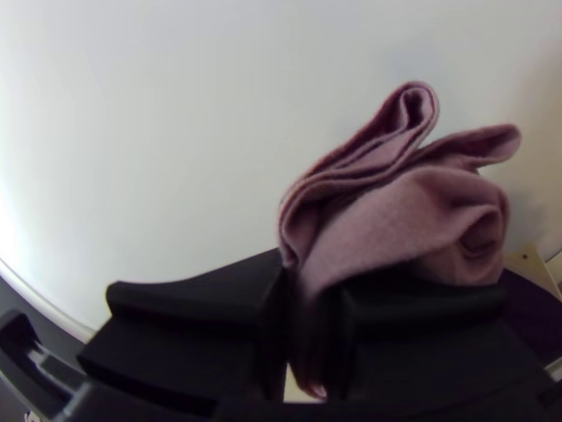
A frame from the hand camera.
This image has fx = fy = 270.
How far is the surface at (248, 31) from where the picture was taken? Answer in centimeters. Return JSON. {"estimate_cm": 22.4}
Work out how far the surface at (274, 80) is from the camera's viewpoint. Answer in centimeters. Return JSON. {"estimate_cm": 26.1}
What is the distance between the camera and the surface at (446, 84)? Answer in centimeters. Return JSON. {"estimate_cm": 24.1}
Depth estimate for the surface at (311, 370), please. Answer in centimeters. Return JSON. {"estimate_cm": 7.5}
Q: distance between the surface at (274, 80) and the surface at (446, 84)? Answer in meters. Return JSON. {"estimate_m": 0.201}
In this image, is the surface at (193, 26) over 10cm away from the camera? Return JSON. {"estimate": true}
